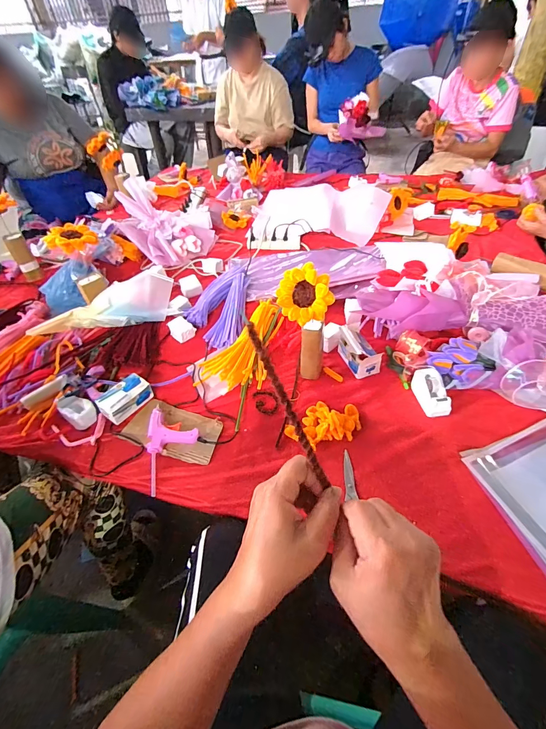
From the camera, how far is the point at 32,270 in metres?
1.23

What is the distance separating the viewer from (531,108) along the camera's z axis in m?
1.83

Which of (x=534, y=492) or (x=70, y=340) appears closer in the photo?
(x=534, y=492)

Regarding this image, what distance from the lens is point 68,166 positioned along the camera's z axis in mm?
1651

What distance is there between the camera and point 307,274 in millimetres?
631

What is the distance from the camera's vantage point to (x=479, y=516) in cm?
58.6

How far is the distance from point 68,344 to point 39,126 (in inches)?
50.55

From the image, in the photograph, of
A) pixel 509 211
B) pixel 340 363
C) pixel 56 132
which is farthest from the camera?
pixel 56 132

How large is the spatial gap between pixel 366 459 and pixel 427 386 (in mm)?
221

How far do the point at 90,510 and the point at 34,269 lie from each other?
93.5cm

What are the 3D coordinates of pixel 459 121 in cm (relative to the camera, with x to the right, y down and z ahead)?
(96.1, -124.9, 175.2)

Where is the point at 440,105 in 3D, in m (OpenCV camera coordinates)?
(0.898, -1.386, 1.822)

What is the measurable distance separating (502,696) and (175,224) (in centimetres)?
144.1

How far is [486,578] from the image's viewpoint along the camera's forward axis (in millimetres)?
538

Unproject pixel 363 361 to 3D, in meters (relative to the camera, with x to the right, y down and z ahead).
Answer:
(0.206, -0.007, 0.775)

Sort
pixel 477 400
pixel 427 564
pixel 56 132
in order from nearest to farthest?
pixel 427 564 < pixel 477 400 < pixel 56 132

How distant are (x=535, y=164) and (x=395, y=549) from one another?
274.7 centimetres

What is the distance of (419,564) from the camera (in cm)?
25.0

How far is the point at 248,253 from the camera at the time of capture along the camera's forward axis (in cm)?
124.8

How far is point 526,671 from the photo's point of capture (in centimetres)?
47.5

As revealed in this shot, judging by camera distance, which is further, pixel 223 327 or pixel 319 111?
pixel 319 111

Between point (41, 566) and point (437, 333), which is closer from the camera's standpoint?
point (41, 566)

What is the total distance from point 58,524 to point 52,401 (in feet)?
0.90
